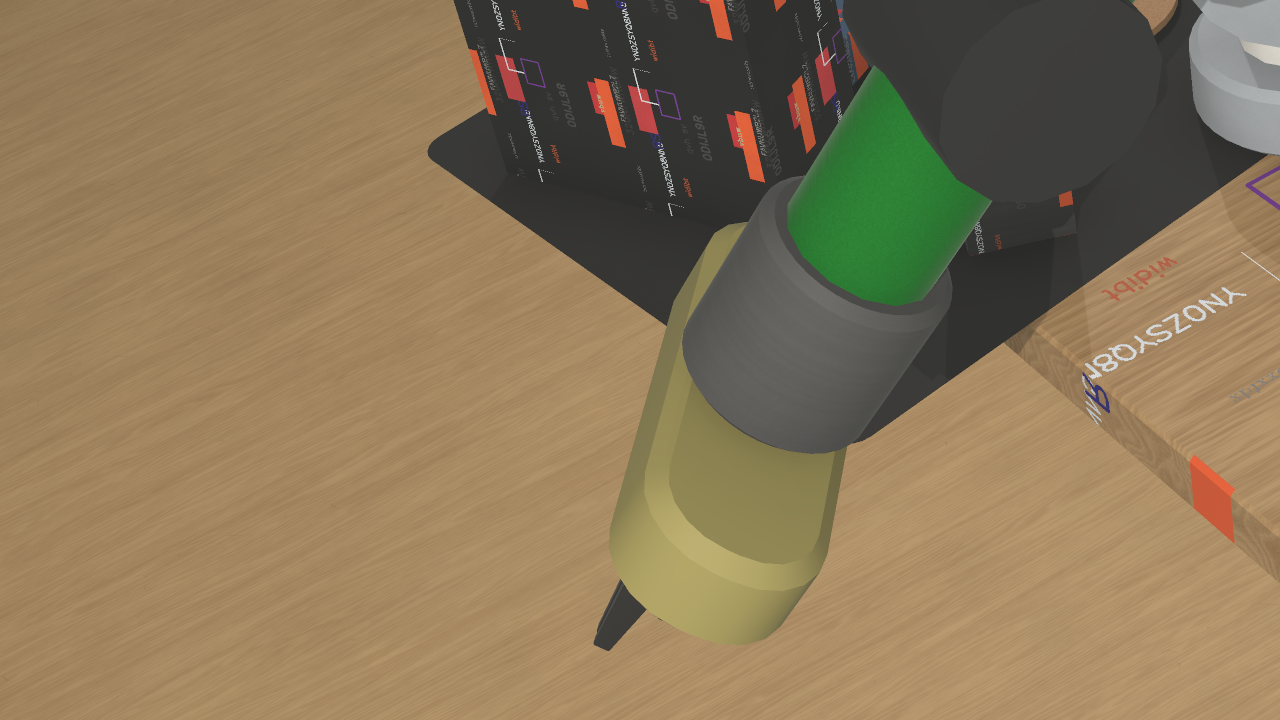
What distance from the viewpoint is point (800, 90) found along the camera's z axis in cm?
109.6

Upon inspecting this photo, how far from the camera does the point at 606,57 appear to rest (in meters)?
1.111

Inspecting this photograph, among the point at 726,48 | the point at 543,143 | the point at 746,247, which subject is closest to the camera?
the point at 746,247

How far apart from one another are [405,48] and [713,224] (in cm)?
155.5

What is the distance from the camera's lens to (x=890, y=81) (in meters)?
0.596

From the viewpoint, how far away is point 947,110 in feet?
1.861

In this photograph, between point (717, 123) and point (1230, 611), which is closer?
point (717, 123)

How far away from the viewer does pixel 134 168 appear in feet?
8.506

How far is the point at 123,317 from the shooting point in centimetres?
240.7

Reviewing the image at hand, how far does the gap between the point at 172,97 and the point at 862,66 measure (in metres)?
1.593

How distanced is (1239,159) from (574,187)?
302 mm

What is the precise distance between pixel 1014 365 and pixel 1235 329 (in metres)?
1.072

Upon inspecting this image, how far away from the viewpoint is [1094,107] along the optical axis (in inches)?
22.83

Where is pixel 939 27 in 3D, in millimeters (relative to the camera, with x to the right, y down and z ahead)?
(67, -74, 571)

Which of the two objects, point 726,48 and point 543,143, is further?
point 543,143

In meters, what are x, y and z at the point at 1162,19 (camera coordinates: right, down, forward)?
(0.243, -0.158, 1.185)

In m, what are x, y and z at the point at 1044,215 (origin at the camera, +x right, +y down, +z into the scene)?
(0.171, -0.061, 1.082)

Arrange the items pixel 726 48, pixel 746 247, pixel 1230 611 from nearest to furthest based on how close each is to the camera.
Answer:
pixel 746 247 → pixel 726 48 → pixel 1230 611

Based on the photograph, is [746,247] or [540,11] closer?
[746,247]

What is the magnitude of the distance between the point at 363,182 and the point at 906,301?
1893mm

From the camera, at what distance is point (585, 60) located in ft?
3.677

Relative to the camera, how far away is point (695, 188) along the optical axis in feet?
3.724

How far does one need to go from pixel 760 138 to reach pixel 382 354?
123.2cm
